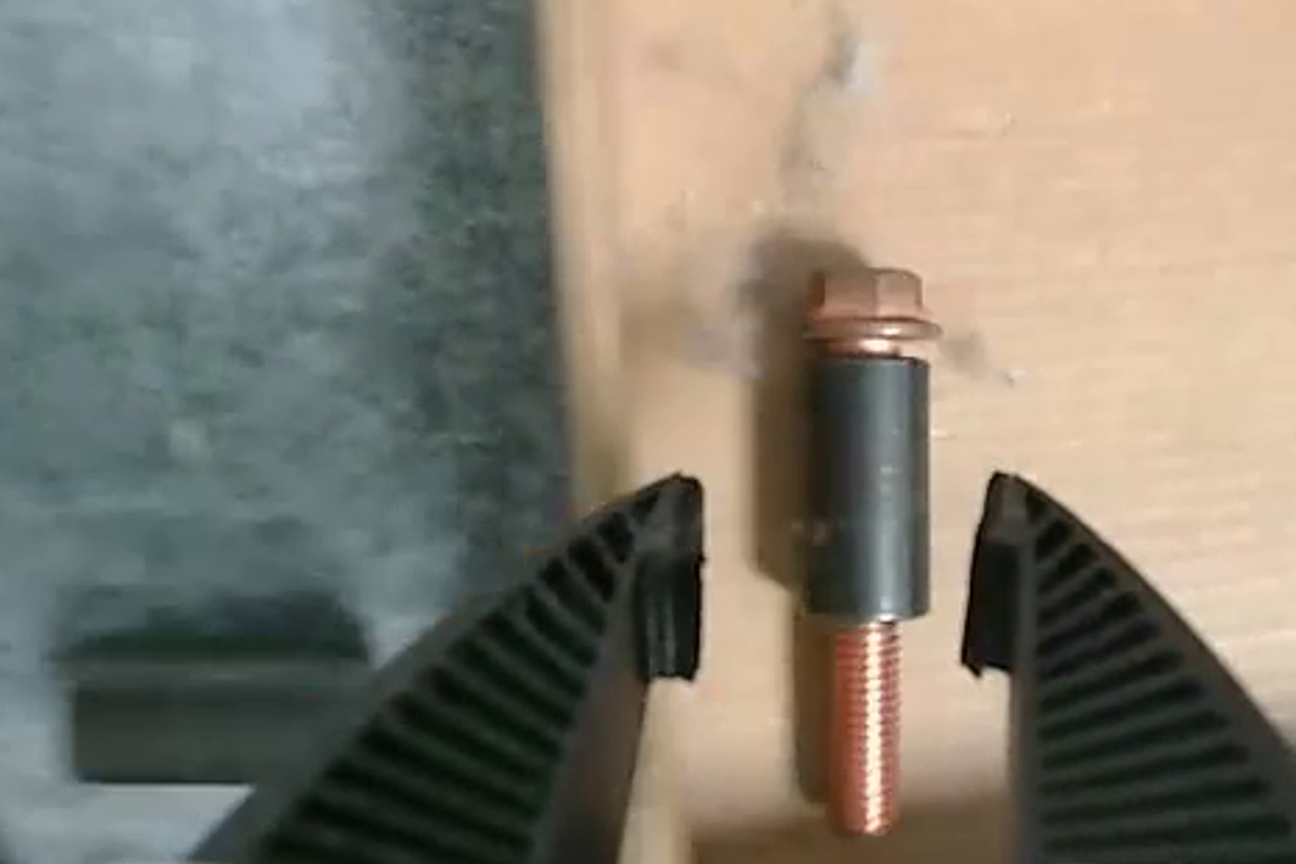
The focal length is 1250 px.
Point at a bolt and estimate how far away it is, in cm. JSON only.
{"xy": [870, 327], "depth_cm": 16.8}
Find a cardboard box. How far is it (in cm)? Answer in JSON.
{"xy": [1199, 15], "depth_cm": 19.7}
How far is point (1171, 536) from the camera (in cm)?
18.5
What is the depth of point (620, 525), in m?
0.11
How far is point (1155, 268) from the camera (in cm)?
19.0
